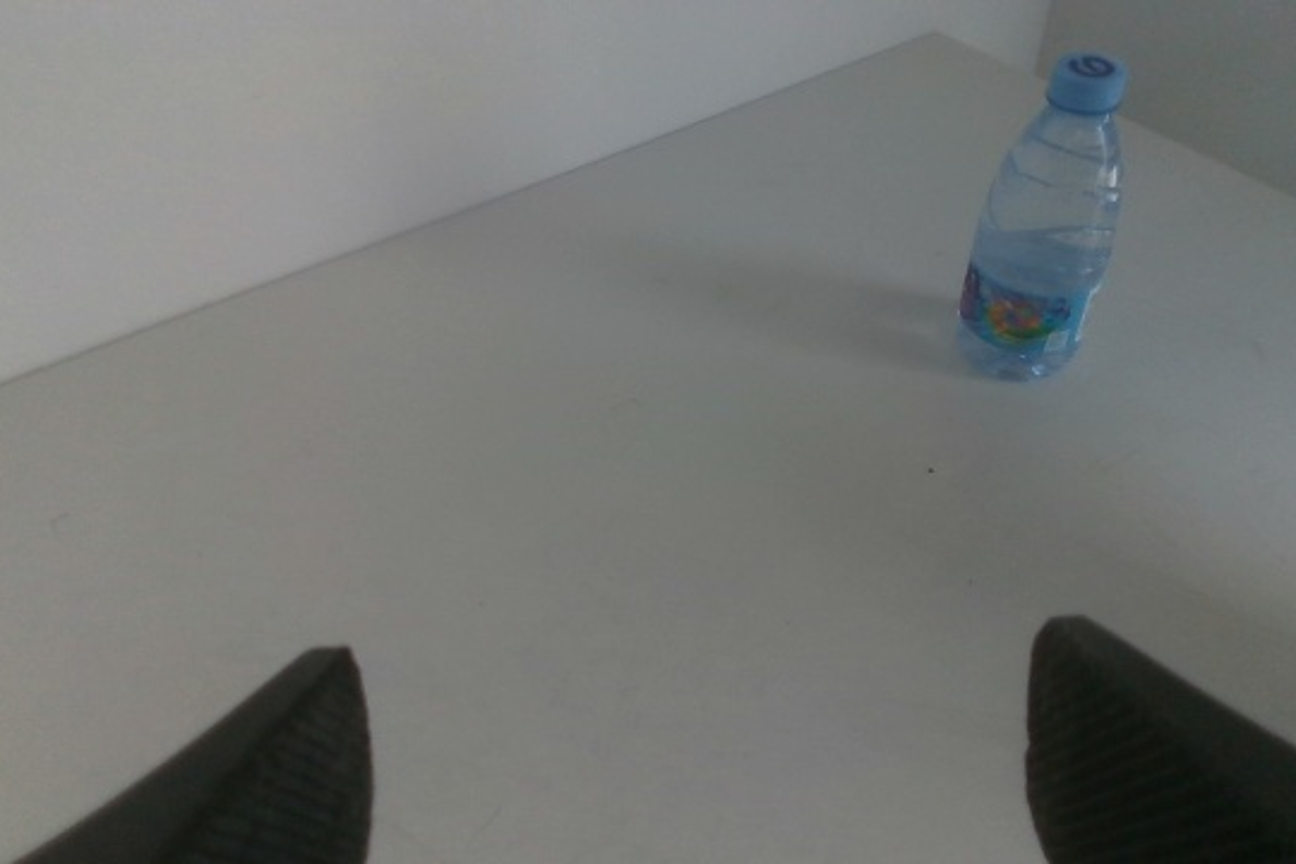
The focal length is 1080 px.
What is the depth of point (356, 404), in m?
0.57
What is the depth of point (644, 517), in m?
0.51
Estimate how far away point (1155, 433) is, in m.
0.55
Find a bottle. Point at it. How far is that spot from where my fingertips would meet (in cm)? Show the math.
Where the fingertips would meet: pixel (721, 697), depth ≈ 11.9 cm
Bottle: pixel (1040, 262), depth ≈ 52.1 cm
Forward = object depth - fingertip depth = 52.1 - 11.9 = 40.2 cm
Right of the fingertips ≈ 16.5 cm
Down from the fingertips ≈ -11.2 cm
Total distance = √(forward² + right² + down²) = √(40.2² + 16.5² + (-11.2)²) = 44.9 cm
